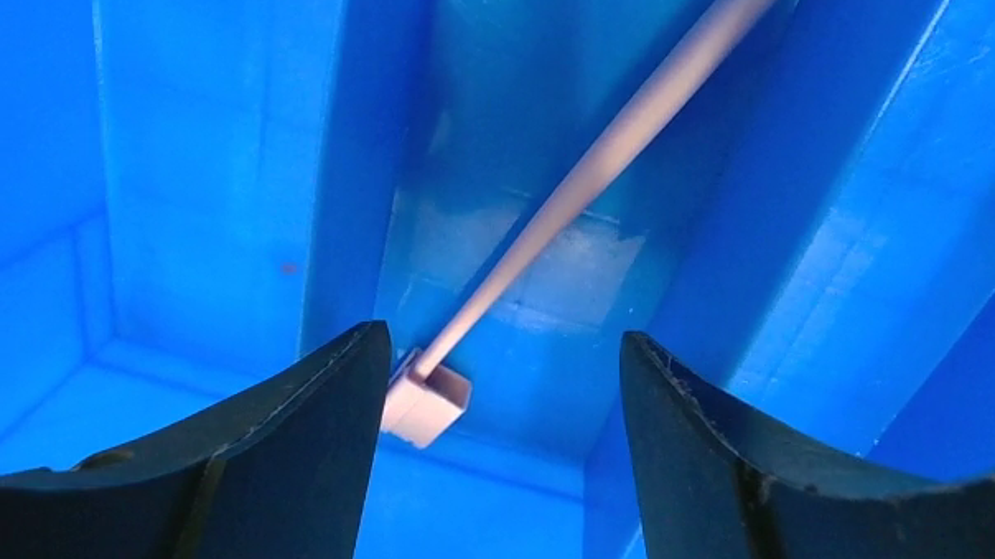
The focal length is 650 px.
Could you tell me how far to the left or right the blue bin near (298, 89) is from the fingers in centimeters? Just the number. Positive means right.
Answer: -5.2
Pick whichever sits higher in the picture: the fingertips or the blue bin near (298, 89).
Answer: the blue bin near (298, 89)
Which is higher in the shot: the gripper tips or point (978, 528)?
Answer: the gripper tips
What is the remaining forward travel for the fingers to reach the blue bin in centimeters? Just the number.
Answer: 5.6
